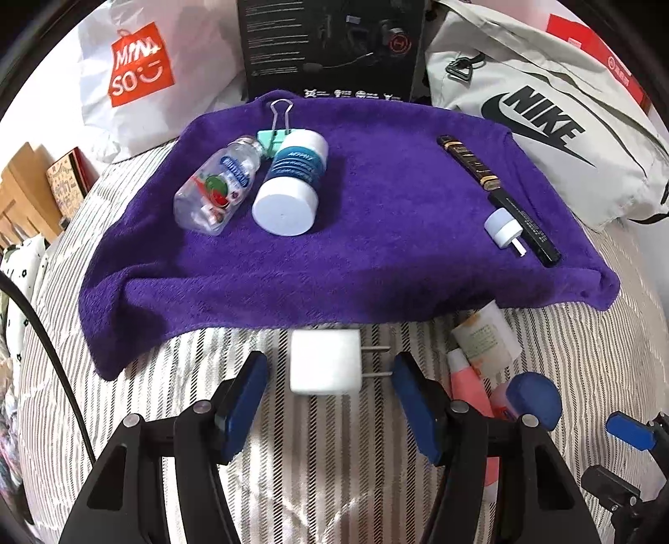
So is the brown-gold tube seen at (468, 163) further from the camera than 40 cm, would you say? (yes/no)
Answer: No.
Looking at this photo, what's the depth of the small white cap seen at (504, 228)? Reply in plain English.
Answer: It's roughly 13.9 cm from the lens.
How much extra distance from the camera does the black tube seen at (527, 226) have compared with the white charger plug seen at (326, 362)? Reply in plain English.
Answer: I'd say 5.2 cm.
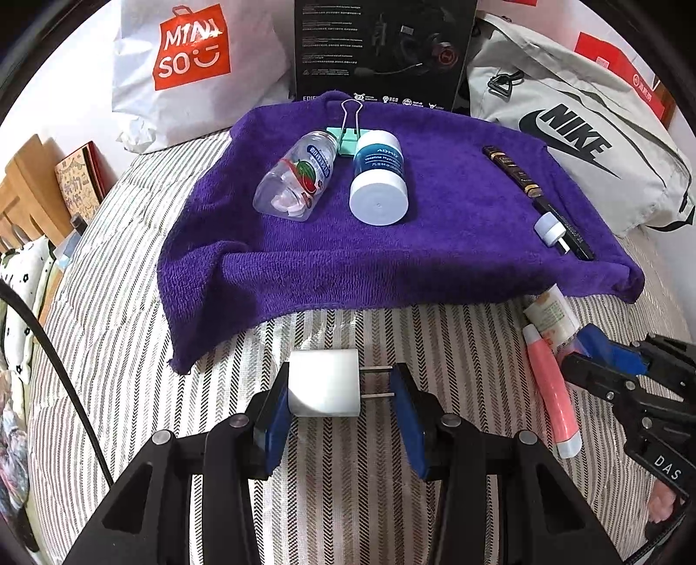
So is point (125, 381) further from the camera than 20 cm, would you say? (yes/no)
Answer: No.
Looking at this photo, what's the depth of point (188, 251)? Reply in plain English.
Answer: It's roughly 10.8 cm from the lens.
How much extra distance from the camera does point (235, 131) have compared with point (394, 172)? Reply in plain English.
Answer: I'd say 5.8 cm.
